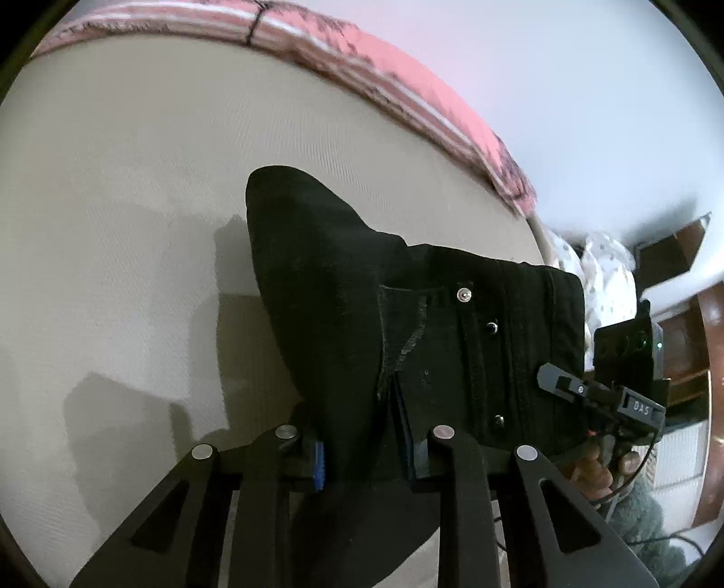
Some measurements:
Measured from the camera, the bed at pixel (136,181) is 13.9 cm away.
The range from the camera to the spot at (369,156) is 29.9 cm.
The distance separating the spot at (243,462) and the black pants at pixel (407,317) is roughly 9.8 cm.
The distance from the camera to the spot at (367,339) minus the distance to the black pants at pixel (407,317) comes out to -2.3 cm.
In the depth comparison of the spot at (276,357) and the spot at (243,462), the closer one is the spot at (243,462).
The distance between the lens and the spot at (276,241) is 11.8 cm.
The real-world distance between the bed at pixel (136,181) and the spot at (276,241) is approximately 14.4 cm.
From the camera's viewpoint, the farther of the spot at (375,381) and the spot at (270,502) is the spot at (375,381).
